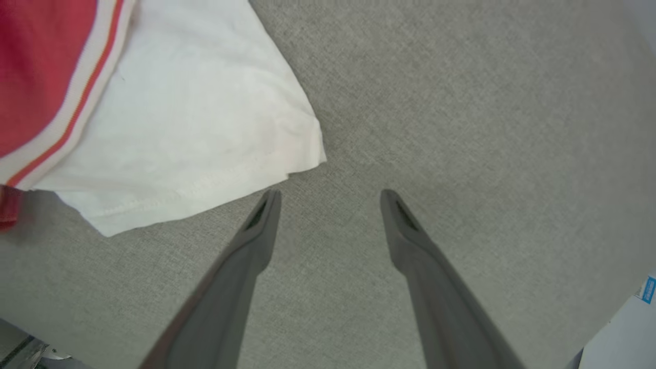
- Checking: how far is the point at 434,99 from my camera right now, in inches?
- Roughly 5.8 in
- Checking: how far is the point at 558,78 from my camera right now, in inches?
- Roughly 6.3 in
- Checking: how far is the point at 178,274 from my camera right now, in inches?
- Roughly 6.1 in
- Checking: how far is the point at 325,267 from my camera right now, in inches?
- Roughly 6.5 in
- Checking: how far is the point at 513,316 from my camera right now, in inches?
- Roughly 8.0 in
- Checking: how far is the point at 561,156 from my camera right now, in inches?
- Roughly 6.8 in
